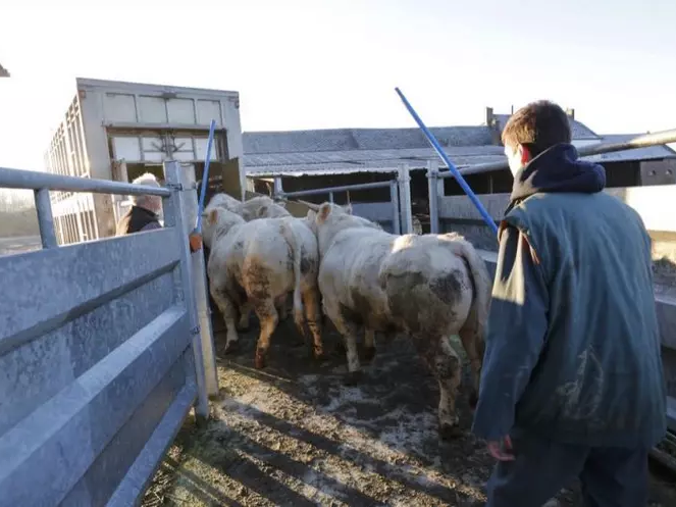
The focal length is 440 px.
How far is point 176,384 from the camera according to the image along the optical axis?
10.3 feet

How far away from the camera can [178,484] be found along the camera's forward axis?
295 cm

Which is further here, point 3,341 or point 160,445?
point 160,445

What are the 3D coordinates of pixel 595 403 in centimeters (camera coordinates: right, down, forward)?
(94, 55, 160)

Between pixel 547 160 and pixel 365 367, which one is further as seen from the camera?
pixel 365 367

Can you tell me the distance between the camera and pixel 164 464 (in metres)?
3.15

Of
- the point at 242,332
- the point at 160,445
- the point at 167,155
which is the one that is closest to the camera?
the point at 160,445

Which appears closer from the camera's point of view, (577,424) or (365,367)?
(577,424)

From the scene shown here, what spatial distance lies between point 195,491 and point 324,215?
3511mm

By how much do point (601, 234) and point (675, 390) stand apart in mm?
1543

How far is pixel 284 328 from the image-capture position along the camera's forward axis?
641cm

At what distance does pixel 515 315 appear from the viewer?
5.20 feet

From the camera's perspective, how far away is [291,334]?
6.17m

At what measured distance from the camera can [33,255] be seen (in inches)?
57.3

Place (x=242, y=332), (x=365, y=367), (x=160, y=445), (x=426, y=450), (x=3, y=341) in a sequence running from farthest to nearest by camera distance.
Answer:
(x=242, y=332), (x=365, y=367), (x=426, y=450), (x=160, y=445), (x=3, y=341)

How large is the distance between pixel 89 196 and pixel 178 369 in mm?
5115

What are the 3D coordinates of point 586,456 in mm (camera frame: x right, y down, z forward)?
(972, 793, 1718)

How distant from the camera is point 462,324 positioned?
3.40 m

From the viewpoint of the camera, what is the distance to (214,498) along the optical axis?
2805 millimetres

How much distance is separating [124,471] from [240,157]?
7090mm

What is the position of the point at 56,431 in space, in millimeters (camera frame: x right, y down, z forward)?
(-940, 593, 1471)

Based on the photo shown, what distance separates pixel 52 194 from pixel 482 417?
13077mm

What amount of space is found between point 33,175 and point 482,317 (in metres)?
2.99
